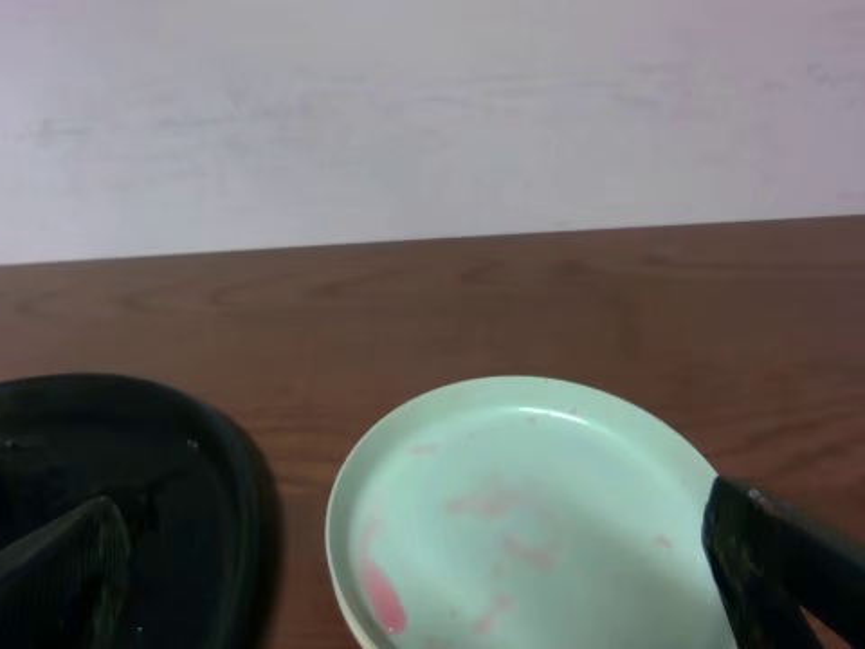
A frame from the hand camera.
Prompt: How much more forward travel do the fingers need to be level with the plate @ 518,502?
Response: around 15.8 cm

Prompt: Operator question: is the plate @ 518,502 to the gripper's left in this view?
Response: no

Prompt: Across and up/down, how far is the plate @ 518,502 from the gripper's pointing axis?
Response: right: 5.9 cm, down: 13.3 cm

